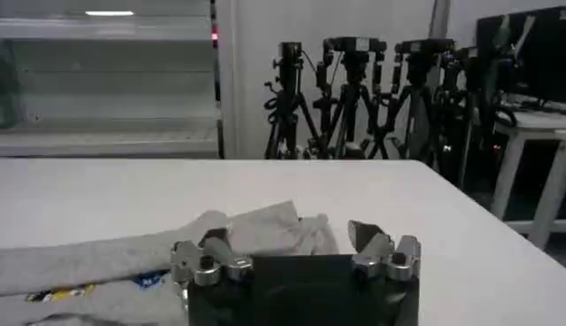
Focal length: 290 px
[request] I want to know how far the spot at (201, 206) is from the spot at (141, 126).
(a) 58cm (b) 96cm (c) 35cm
[reply] b
[request] Can you tell me which is farther away, the spot at (29, 306) or the spot at (53, 196)?
(a) the spot at (29, 306) (b) the spot at (53, 196)
[reply] b
[request] Not the pixel distance, the real one: how far is the spot at (478, 64) from the spot at (29, 306)?
(a) 97cm (b) 63cm (c) 40cm (d) 150cm
[reply] d
[request] Distance of the spot at (165, 296) from the lens?
(a) 28cm (b) 11cm (c) 18cm (d) 44cm
[reply] a
[request] How far is the spot at (141, 126) from me, looking through this camera?
(a) 69cm (b) 125cm (c) 21cm (d) 38cm
[reply] b
